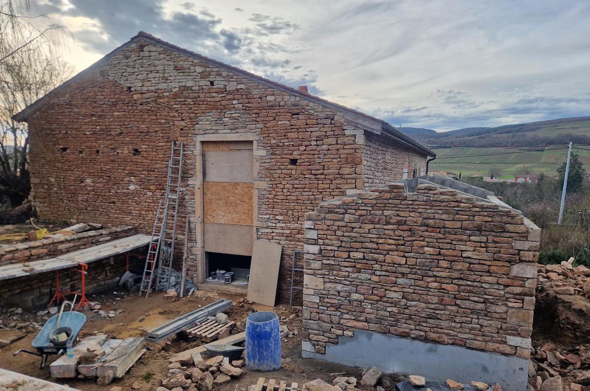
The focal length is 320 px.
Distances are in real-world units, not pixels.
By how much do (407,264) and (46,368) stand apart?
6.19 m

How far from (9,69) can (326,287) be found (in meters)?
9.06

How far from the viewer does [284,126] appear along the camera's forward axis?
8211 mm

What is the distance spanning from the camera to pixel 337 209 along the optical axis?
18.0ft

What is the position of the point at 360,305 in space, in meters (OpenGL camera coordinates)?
(1.13, -1.88, -5.41)

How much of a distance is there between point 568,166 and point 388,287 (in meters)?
21.5

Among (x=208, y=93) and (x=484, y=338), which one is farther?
(x=208, y=93)

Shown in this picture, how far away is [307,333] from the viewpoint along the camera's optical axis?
5.73 m

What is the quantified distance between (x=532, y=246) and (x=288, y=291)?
5813mm

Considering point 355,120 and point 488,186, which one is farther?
point 488,186

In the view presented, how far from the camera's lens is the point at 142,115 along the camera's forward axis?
966 centimetres

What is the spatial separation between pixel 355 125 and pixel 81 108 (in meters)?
8.97

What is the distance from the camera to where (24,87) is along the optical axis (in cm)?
964

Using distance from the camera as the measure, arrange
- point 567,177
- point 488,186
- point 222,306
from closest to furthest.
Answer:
1. point 222,306
2. point 567,177
3. point 488,186

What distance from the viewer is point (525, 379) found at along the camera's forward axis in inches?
185

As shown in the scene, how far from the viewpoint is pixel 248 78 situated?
843cm

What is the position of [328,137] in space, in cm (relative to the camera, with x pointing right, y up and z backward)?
(82, 142, -781)

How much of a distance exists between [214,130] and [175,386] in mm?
6382

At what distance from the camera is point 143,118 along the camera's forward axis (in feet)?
31.7

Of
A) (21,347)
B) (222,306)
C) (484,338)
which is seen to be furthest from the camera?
(222,306)

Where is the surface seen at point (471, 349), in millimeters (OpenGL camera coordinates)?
(2719, -2371, -4879)

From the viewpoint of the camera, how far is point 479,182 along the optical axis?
28.7 m

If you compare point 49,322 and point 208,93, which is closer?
point 49,322
